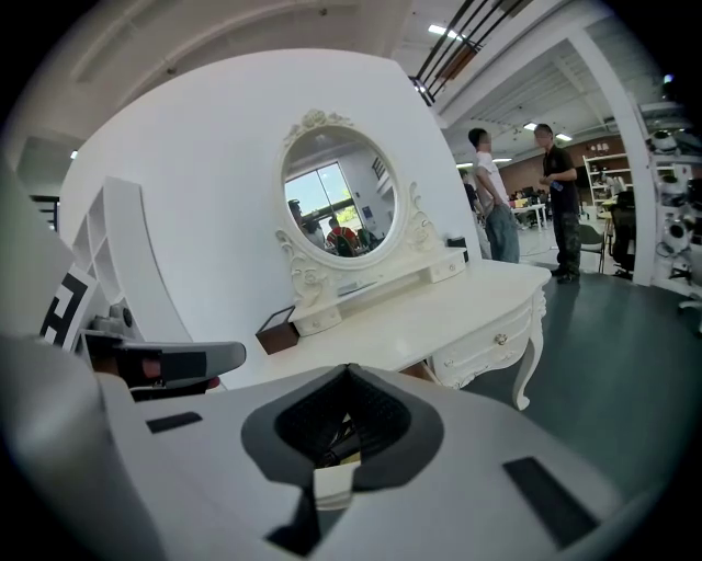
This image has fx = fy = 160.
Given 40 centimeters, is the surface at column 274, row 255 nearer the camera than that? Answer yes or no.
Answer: No.
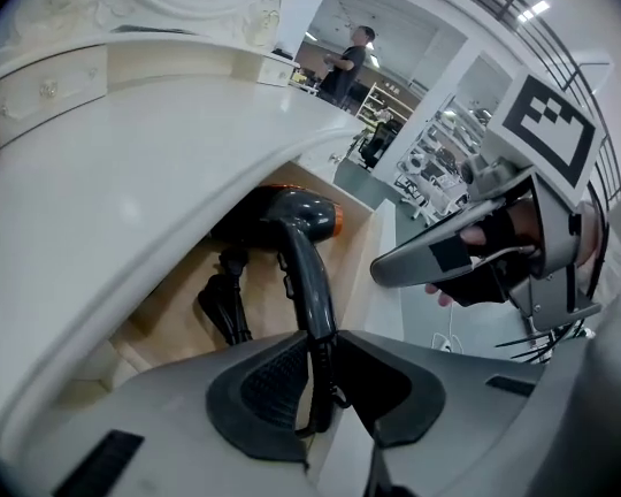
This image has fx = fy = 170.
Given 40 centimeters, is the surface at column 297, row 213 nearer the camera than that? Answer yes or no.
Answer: Yes.
